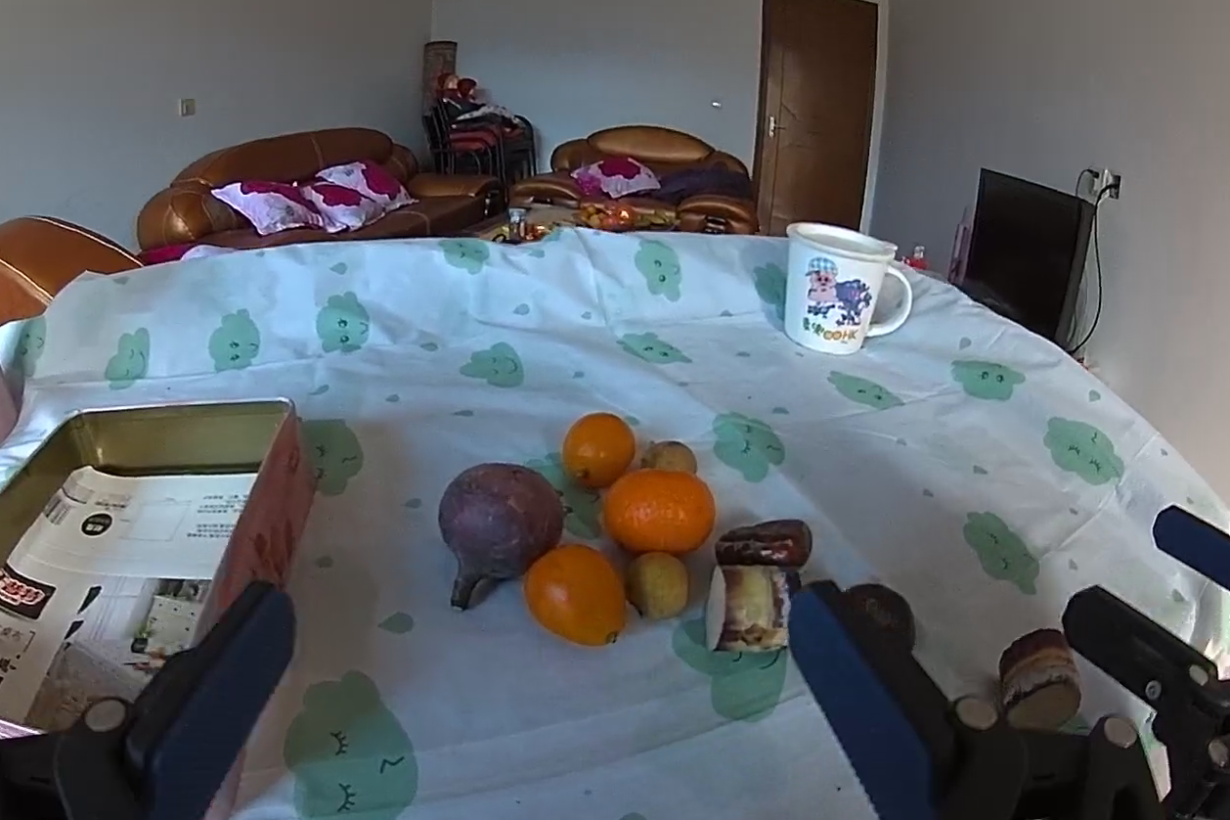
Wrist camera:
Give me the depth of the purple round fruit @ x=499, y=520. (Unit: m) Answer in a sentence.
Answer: Relative to the camera, the purple round fruit @ x=499, y=520 sits at a depth of 0.22 metres.
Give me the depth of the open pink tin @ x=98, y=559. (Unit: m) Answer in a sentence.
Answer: Relative to the camera, the open pink tin @ x=98, y=559 sits at a depth of 0.23 metres.
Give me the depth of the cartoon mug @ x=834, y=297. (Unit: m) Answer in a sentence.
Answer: Relative to the camera, the cartoon mug @ x=834, y=297 sits at a depth of 0.45 metres.
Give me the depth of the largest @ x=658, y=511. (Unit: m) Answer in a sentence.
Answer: Relative to the camera, the largest @ x=658, y=511 sits at a depth of 0.23 metres.
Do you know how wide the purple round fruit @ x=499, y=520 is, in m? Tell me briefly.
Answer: Width-wise, the purple round fruit @ x=499, y=520 comes in at 0.05 metres.
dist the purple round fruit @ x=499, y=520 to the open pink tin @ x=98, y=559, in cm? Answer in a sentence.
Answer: The Euclidean distance from the purple round fruit @ x=499, y=520 to the open pink tin @ x=98, y=559 measures 20 centimetres.
